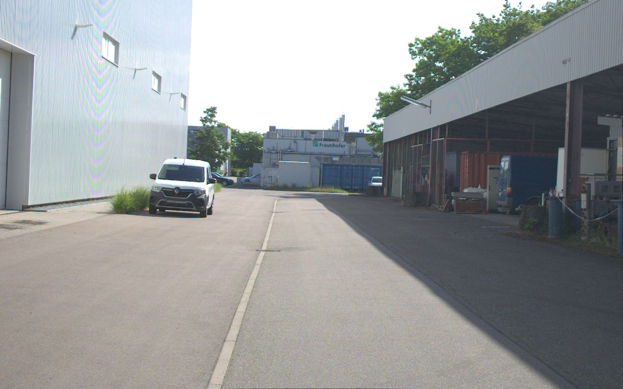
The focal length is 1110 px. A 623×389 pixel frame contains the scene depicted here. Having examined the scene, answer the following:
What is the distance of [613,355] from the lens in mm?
9527

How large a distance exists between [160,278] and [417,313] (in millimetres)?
4417

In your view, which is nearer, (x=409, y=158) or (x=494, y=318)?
(x=494, y=318)

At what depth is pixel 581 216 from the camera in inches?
1102

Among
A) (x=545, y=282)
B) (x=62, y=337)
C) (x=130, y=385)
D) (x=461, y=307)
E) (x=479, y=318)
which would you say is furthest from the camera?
(x=545, y=282)

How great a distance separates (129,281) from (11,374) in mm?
6641

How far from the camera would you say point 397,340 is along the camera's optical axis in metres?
10.2

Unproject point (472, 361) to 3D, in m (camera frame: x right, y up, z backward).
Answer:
(1.34, -1.40, -9.11)

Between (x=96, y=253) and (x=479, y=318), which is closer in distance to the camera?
(x=479, y=318)

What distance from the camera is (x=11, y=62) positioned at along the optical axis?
100 ft

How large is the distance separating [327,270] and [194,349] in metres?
8.37

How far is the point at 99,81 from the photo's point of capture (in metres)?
40.3

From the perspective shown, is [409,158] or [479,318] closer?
[479,318]

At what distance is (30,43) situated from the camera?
1170 inches

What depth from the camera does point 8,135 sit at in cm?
3038

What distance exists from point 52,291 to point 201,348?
12.8ft

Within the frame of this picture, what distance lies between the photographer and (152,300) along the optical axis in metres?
12.7

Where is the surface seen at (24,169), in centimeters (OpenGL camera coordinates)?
(-808, 60, -3149)

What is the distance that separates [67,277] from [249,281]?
2637 mm

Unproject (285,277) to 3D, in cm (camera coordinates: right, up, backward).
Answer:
(-36, -128, -1649)

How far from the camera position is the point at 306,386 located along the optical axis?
8.03 metres

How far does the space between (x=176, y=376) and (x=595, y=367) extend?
3338mm

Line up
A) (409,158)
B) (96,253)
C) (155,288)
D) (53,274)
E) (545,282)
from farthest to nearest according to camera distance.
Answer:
(409,158), (96,253), (545,282), (53,274), (155,288)
